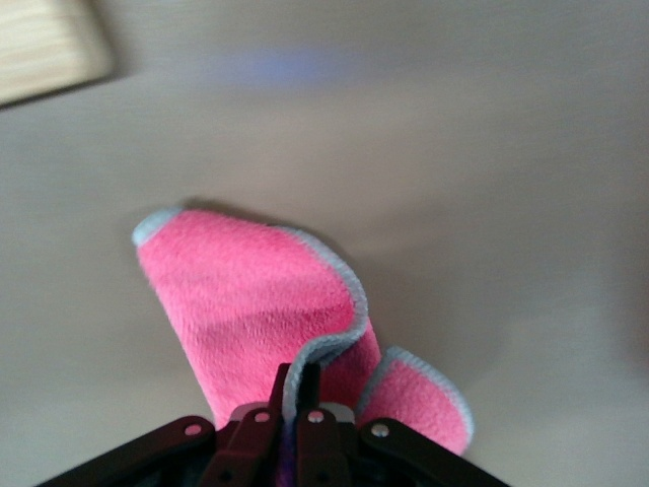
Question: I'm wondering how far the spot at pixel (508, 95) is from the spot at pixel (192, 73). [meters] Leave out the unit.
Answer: 0.105

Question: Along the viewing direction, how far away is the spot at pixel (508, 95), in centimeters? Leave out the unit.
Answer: 13.2

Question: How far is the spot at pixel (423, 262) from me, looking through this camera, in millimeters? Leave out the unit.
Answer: 165

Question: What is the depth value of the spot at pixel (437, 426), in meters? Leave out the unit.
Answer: 0.156

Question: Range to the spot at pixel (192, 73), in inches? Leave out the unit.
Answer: 4.9

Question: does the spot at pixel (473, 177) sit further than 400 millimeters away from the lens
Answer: no

